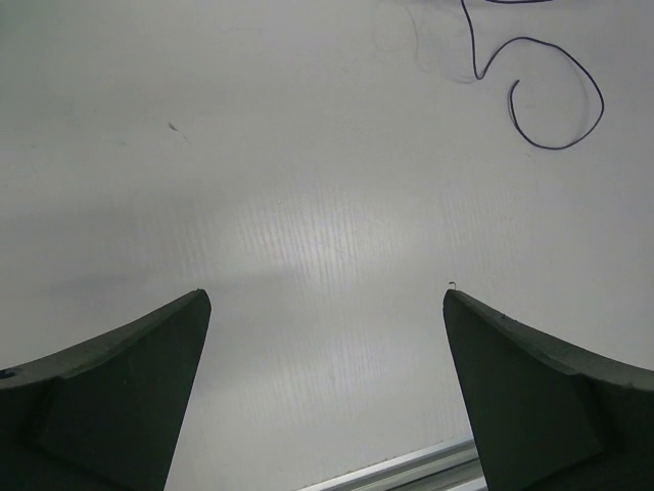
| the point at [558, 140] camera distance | 35.5 cm. |
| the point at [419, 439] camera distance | 32.0 cm. |
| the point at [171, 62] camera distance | 26.6 cm. |
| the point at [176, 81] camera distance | 26.7 cm. |
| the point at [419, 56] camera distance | 31.6 cm. |
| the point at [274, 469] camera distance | 28.8 cm. |
